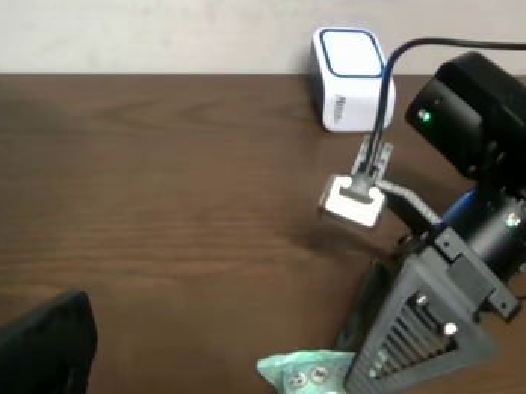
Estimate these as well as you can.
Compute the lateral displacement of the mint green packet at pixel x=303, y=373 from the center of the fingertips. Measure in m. Left by 0.013 m
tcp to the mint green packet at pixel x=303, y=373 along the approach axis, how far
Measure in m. About 0.140 m
